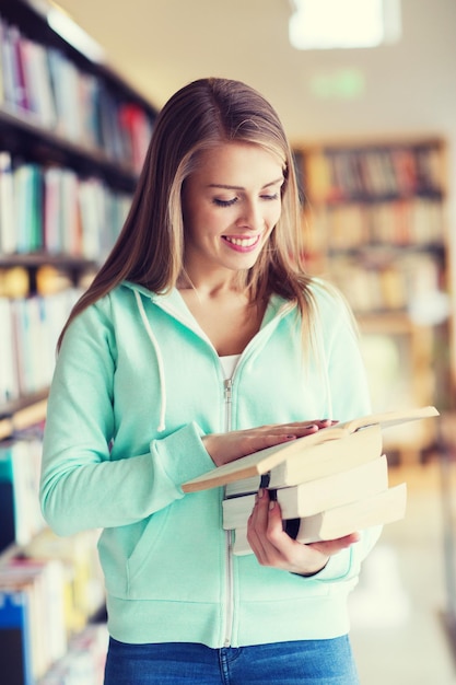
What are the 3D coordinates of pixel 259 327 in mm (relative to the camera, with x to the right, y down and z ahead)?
(46, -21, 1280)

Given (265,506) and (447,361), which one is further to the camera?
(447,361)

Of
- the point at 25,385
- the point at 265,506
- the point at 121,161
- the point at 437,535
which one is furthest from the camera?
the point at 437,535

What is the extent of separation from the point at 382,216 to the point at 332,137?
681mm

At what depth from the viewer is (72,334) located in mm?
1208

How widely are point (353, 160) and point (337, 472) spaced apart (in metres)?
5.78

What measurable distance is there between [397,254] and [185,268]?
217 inches

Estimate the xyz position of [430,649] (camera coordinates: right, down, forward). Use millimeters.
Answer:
(780, 1182, 3426)

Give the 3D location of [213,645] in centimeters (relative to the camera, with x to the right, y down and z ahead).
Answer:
(-2, 39, 115)

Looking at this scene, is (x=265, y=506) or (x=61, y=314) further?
(x=61, y=314)

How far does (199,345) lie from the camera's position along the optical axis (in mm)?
1233

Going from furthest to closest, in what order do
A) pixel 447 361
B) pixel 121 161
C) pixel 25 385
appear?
pixel 447 361
pixel 121 161
pixel 25 385

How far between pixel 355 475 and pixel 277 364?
202mm

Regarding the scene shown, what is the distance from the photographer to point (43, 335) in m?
2.67

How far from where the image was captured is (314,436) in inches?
39.6

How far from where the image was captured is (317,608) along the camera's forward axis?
3.92 ft

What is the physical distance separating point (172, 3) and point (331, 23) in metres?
0.99

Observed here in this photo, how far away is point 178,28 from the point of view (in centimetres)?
386

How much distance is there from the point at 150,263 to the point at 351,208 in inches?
217

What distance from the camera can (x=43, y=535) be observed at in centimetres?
272

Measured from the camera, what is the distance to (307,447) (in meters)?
1.02

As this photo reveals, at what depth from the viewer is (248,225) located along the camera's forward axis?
1.20 metres

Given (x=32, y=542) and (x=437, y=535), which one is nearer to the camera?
(x=32, y=542)
